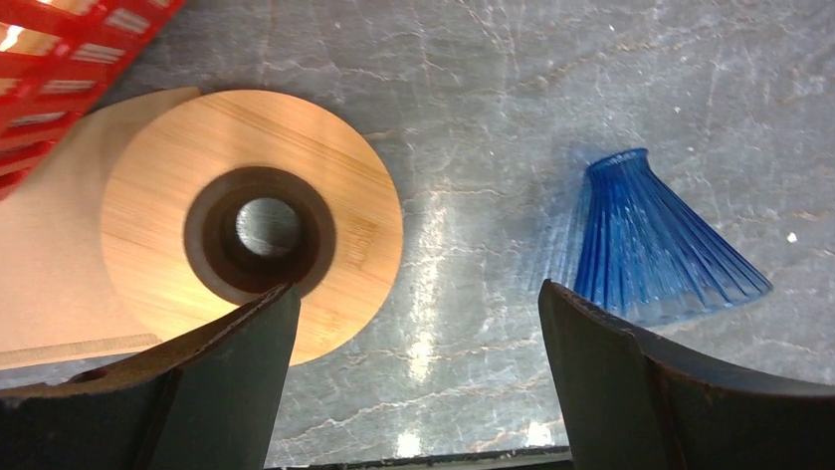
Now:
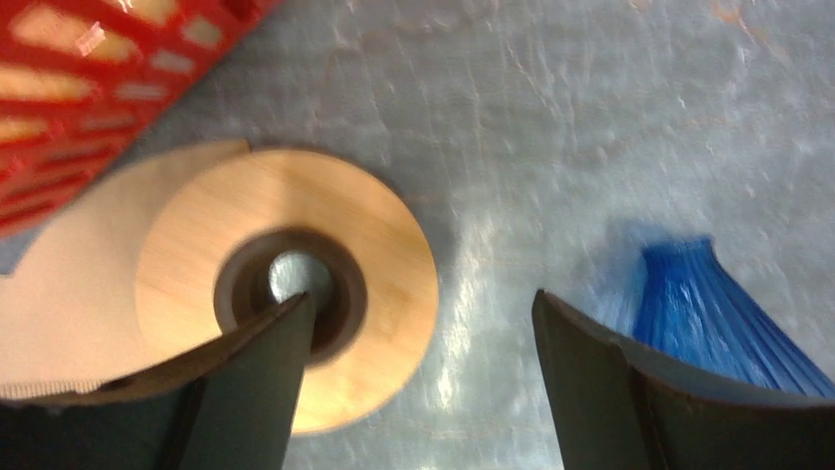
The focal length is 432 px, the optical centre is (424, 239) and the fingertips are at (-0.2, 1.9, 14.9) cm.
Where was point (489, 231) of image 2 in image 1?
[444, 162]
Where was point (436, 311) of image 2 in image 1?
[402, 237]
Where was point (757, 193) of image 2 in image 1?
[683, 111]
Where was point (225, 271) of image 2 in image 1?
[191, 214]
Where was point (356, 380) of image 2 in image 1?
[333, 310]
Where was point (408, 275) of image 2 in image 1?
[373, 205]
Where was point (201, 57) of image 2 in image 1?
[155, 13]
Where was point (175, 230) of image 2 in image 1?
[135, 178]
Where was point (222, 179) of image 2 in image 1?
[178, 123]
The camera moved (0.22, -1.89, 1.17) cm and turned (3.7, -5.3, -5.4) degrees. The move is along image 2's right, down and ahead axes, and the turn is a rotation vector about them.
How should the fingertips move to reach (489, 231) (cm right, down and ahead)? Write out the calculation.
Match in image 1: (444, 162)
Lens distortion: small
Corrected for the turn = (444, 162) rotated by (-3.7, 5.3, 5.4) degrees = (490, 194)
Disparity in y = 194 − 231 = -37 px
Pixels from centre = 194 − 239 = -45 px
Depth = (focal length × move down − pixels from centre × move ahead) ÷ disparity = (432 × (-1.89) − (-45) × 1.17) ÷ (-37) = (-816.48 − (-52.65)) ÷ (-37) = -763.83 ÷ (-37) = 20.6 cm
Right of the camera = (x − centre x) × depth ÷ focal length = (489 − 424) × 20.6 ÷ 432 = 3.1 cm
Down from the camera = (y − centre y) × depth ÷ focal length = (231 − 239) × 20.6 ÷ 432 = -0.4 cm
Offset = (right, down, depth) − fingertips = (3.1, -0.4, 20.6) − (-0.2, 1.9, 14.9) = (3.3, -2.3, 5.7) cm
If I closed now, would that point be between the fingertips? no
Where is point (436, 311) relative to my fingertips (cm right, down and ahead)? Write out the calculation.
Match in image 1: (402, 237)
Lens distortion: small
Corrected for the turn = (402, 237) rotated by (-3.7, 5.3, 5.4) degrees = (441, 265)
Disparity in y = 265 − 311 = -46 px
Pixels from centre = 265 − 239 = 26 px
Depth = (focal length × move down − pixels from centre × move ahead) ÷ disparity = (432 × (-1.89) − 26 × 1.17) ÷ (-46) = (-816.48 − 30.42) ÷ (-46) = -846.9 ÷ (-46) = 18.4 cm
Right of the camera = (x − centre x) × depth ÷ focal length = (436 − 424) × 18.4 ÷ 432 = 0.5 cm
Down from the camera = (y − centre y) × depth ÷ focal length = (311 − 239) × 18.4 ÷ 432 = 3.1 cm
Offset = (right, down, depth) − fingertips = (0.5, 3.1, 18.4) − (-0.2, 1.9, 14.9) = (0.7, 1.2, 3.5) cm
If I closed now, would that point be between the fingertips? no
